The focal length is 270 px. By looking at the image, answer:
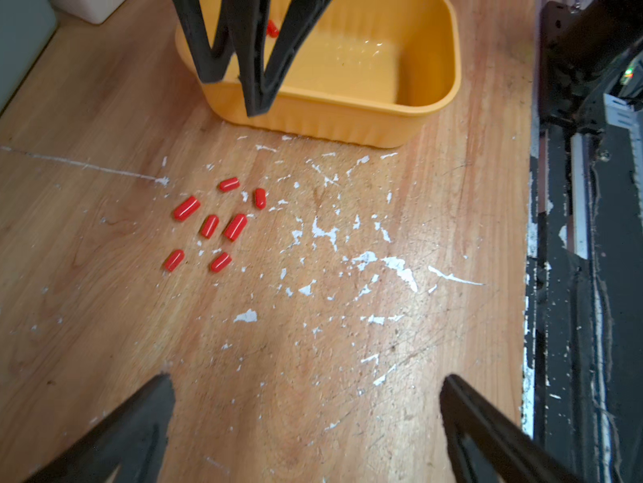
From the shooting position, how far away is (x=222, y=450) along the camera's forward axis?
18.9 centimetres

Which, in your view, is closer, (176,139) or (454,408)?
(454,408)

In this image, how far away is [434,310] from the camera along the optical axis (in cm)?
24.1

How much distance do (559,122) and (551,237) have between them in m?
0.14

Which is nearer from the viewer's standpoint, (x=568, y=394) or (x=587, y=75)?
(x=568, y=394)

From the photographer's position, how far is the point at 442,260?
10.08 inches

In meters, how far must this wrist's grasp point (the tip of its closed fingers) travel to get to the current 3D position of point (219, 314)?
0.14

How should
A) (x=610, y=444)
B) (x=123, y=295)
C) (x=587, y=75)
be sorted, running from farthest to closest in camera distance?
1. (x=587, y=75)
2. (x=610, y=444)
3. (x=123, y=295)

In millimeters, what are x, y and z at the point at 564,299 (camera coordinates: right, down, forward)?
(219, 49, 263)

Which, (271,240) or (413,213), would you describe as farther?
(413,213)

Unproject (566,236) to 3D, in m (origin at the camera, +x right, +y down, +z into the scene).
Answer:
(0.240, -0.006, 0.285)

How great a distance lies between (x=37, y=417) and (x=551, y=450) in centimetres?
37.4

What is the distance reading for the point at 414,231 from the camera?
0.26 meters

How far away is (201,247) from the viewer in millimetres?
228

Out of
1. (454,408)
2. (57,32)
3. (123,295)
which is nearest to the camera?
(454,408)

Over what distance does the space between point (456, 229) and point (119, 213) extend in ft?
1.01

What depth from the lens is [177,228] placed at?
22.9 centimetres

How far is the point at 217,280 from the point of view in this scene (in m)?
0.22

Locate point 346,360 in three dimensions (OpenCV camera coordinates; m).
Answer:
(0.019, 0.087, 0.219)

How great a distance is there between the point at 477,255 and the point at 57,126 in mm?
416

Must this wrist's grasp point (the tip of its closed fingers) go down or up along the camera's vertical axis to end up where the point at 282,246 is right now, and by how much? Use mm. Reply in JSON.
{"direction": "up", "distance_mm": 44}

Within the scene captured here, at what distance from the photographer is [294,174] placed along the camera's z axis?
0.26 m

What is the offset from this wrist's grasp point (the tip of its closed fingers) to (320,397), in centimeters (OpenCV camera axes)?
(0.5, 6.2, 11.2)

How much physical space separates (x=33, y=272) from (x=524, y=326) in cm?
41.0

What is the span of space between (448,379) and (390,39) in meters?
0.34

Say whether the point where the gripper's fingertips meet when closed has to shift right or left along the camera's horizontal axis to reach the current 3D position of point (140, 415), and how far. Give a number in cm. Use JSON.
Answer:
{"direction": "left", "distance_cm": 4.7}

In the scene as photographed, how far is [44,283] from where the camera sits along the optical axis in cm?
20.1
